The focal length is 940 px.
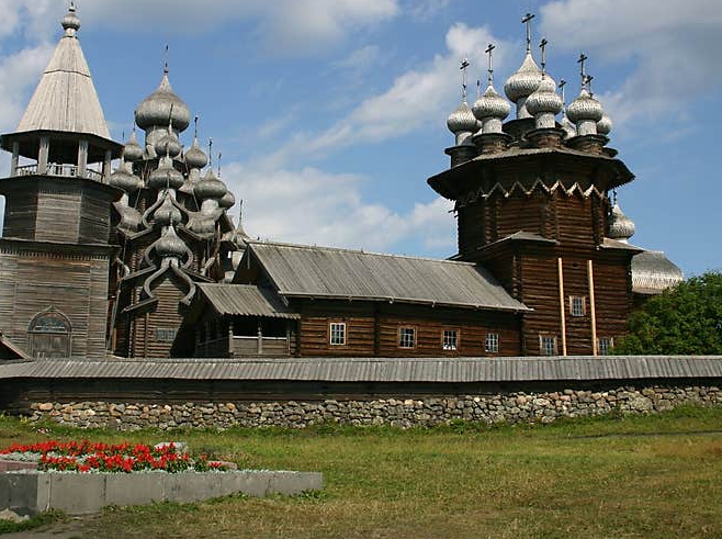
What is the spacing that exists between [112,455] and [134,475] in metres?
1.63

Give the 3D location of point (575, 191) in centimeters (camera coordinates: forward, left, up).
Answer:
(3450, -785, 285)

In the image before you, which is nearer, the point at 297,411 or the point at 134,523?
the point at 134,523

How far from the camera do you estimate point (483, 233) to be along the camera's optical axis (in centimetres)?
3507

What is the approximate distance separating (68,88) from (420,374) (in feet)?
67.0

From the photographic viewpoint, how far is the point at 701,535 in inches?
332

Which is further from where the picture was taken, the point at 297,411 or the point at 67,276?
the point at 67,276

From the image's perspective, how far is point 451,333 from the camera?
103ft

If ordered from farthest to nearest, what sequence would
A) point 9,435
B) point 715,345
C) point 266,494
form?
point 715,345, point 9,435, point 266,494

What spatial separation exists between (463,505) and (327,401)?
1221 centimetres

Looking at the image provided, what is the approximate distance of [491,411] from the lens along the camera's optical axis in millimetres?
22281

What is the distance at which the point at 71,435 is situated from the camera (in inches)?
814

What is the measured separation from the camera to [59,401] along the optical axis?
2202cm

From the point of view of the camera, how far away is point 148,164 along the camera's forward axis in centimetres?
5185

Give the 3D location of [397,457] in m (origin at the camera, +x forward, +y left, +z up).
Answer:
(15.49, -0.61, -3.10)

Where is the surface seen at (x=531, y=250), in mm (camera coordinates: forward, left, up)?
(33269, -6030, 660)

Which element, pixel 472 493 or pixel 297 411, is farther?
pixel 297 411

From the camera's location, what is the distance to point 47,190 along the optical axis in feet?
112

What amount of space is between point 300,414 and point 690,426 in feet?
28.8

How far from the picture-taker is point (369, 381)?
2239cm

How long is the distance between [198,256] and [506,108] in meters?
19.5

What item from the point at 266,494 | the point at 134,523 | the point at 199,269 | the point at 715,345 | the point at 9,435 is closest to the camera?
the point at 134,523

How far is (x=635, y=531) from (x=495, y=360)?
14.1m
